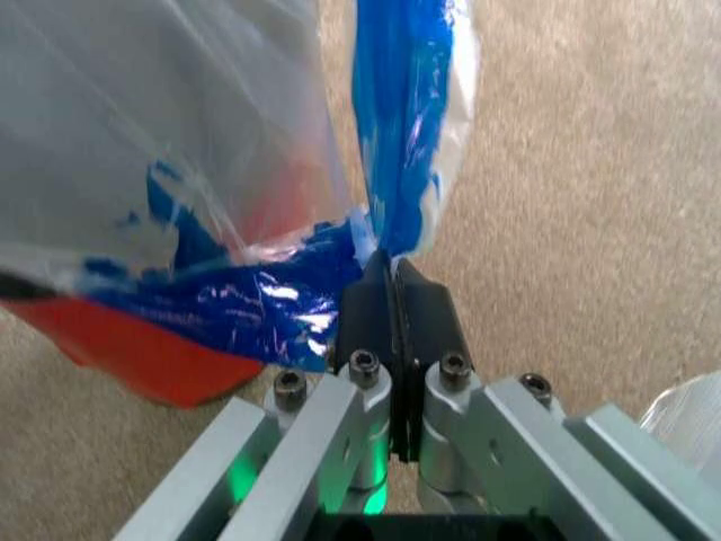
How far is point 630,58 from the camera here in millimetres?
461

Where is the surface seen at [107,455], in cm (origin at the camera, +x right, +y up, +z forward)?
(-23.0, -12.7, 33.6)

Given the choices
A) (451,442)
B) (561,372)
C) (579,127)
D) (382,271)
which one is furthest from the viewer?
(579,127)

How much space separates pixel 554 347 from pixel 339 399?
12.49 inches

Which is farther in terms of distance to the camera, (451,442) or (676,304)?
(676,304)

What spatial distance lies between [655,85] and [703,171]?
0.102 metres

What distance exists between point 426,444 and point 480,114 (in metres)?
0.414

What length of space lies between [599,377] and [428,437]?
304 millimetres

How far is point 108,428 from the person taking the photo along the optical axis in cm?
34.6

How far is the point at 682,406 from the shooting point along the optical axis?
30.7 cm

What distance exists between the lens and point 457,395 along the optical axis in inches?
3.57

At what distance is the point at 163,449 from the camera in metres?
0.334

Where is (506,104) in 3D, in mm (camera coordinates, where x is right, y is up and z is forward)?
(184, 155, 451)

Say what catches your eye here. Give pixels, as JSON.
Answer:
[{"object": "bag", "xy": [398, 134]}]

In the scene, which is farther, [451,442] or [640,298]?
[640,298]

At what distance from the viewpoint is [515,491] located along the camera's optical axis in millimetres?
72

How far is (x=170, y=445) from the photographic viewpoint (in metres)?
0.335

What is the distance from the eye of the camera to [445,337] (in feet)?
0.352
